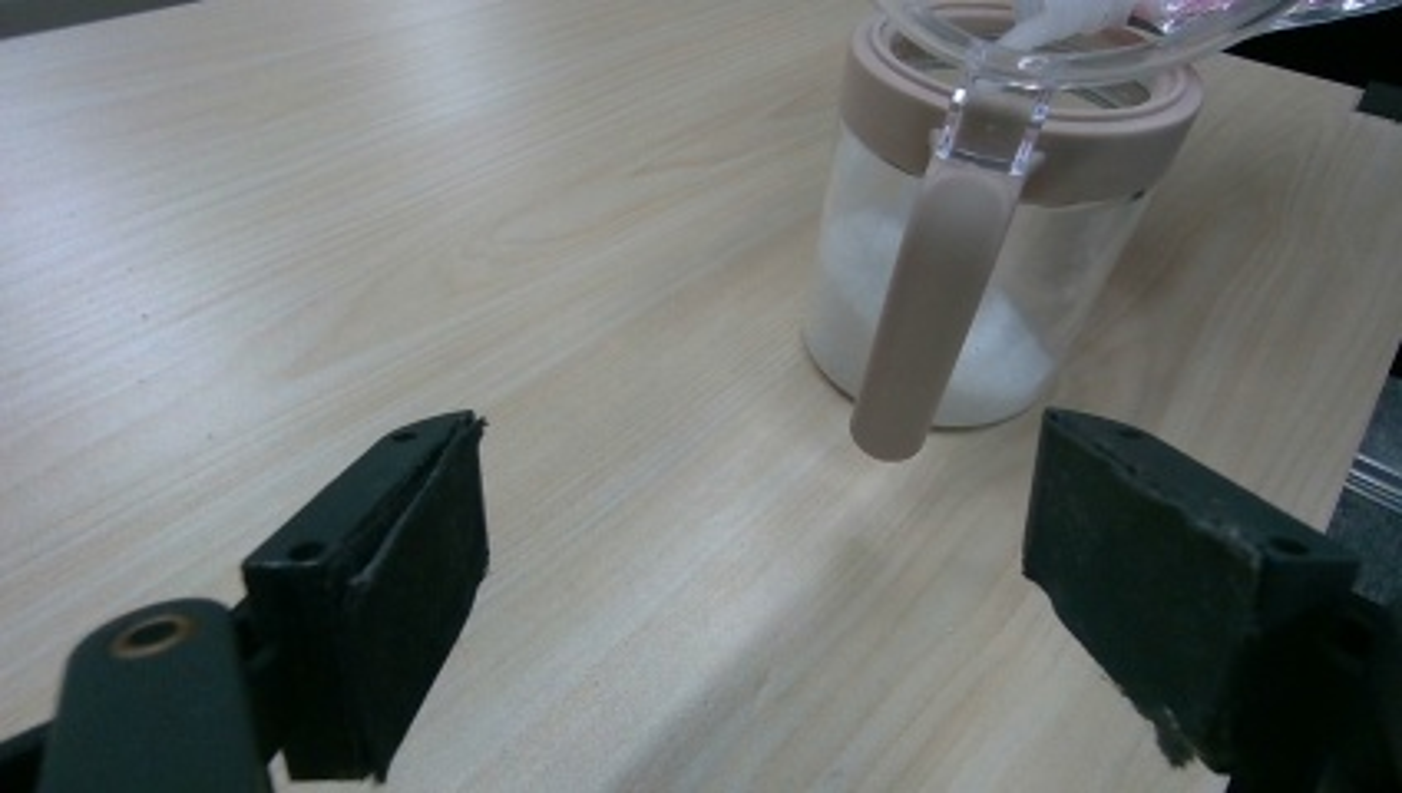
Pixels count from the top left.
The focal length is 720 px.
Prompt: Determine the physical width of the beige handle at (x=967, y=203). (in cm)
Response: about 1.7 centimetres

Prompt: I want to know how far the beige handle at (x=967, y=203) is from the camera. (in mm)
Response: about 132 millimetres

